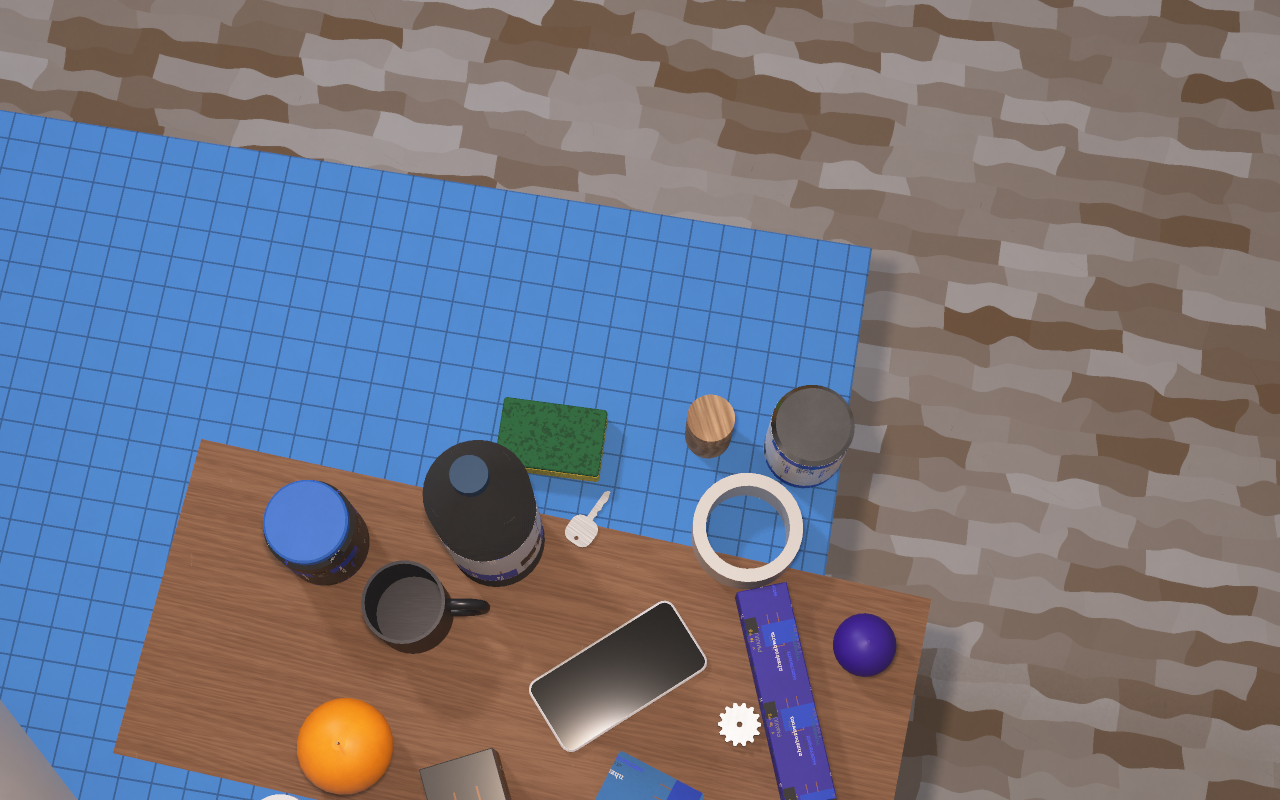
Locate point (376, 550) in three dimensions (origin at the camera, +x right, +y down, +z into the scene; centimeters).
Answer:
(-24.4, 13.9, 176.9)

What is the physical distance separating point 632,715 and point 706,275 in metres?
0.423

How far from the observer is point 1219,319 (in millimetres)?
2787

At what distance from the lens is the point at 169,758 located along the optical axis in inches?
67.89

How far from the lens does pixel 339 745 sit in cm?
165.1

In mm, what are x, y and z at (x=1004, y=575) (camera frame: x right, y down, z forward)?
(514, 248, 2699)

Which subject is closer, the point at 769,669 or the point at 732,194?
the point at 769,669

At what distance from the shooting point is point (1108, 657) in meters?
2.672

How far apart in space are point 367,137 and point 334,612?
124.9 centimetres

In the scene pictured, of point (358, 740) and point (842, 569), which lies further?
point (842, 569)

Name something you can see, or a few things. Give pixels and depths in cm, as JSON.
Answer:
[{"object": "cylinder", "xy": [709, 426], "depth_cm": 172.1}]

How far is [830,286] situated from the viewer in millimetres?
1829

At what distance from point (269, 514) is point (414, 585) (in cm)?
17.0

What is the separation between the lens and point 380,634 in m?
1.667

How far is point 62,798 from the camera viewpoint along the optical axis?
167.0cm

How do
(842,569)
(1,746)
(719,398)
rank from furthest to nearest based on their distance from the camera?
1. (842,569)
2. (719,398)
3. (1,746)

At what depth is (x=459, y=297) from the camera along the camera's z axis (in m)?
1.826

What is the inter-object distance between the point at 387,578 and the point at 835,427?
0.424m
